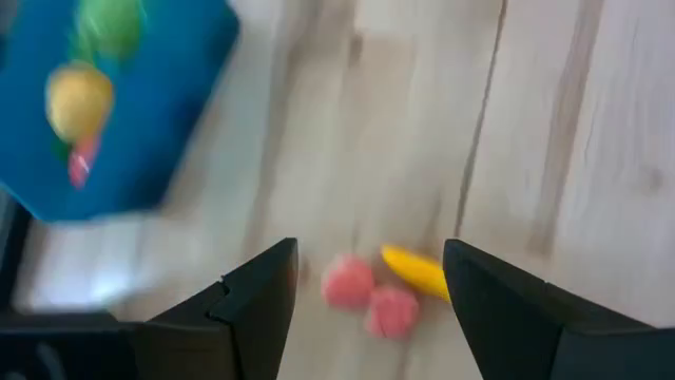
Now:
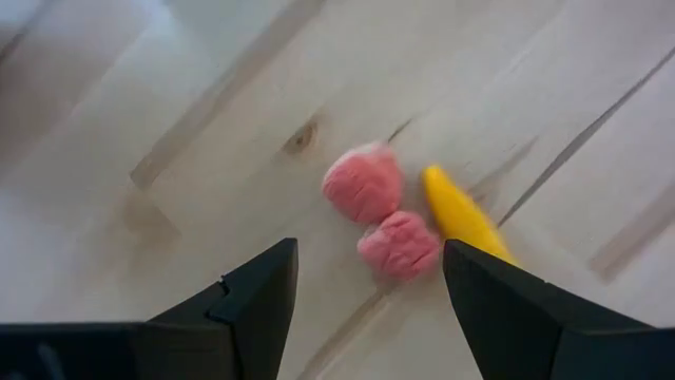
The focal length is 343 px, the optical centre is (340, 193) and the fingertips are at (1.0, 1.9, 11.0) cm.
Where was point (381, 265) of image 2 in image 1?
[382, 332]
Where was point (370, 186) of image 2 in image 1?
[347, 286]
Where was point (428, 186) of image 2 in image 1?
[386, 262]
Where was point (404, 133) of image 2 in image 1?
[361, 235]
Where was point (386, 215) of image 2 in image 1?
[368, 297]
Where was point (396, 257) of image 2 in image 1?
[388, 322]
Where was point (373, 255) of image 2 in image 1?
[374, 328]
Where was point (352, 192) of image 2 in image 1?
[341, 295]
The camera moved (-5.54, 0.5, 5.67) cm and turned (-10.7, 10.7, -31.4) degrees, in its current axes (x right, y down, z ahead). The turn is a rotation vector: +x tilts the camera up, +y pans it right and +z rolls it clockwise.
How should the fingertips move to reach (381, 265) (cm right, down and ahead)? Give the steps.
In image 1: (382, 332)
Lens distortion: small
Corrected for the turn = (382, 332) rotated by (10.7, -10.7, 31.4) degrees = (262, 251)
Parallax in x = 262 - 381 = -119 px
Pixels from centre = 262 - 340 = -78 px
Depth = (focal length * move right - pixels from centre * move ahead) / parallax = (343 * (-5.54) - (-78) * 5.67) / (-119) = (-1900.22 - (-442.26)) / (-119) = -1457.96 / (-119) = 12.3 cm
Right of the camera = (x - centre x) * depth / focal length = (381 - 340) * 12.3 / 343 = 1.5 cm
Down from the camera = (y - centre y) * depth / focal length = (265 - 193) * 12.3 / 343 = 2.6 cm
From the fingertips = (right, down, depth) - fingertips = (1.5, 2.6, 12.3) - (1.0, 1.9, 11.0) = (0.5, 0.7, 1.3) cm
Is that point where the fingertips would close? maybe
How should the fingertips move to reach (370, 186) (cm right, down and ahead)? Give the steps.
In image 1: (347, 286)
Lens distortion: small
Corrected for the turn = (347, 286) rotated by (10.7, -10.7, 31.4) degrees = (254, 197)
Parallax in x = 254 - 370 = -116 px
Pixels from centre = 254 - 340 = -86 px
Depth = (focal length * move right - pixels from centre * move ahead) / parallax = (343 * (-5.54) - (-86) * 5.67) / (-116) = (-1900.22 - (-487.62)) / (-116) = -1412.6 / (-116) = 12.2 cm
Right of the camera = (x - centre x) * depth / focal length = (370 - 340) * 12.2 / 343 = 1.1 cm
Down from the camera = (y - centre y) * depth / focal length = (186 - 193) * 12.2 / 343 = -0.2 cm
From the fingertips = (right, down, depth) - fingertips = (1.1, -0.2, 12.2) - (1.0, 1.9, 11.0) = (0.1, -2.1, 1.2) cm
Is that point where the fingertips would close? no
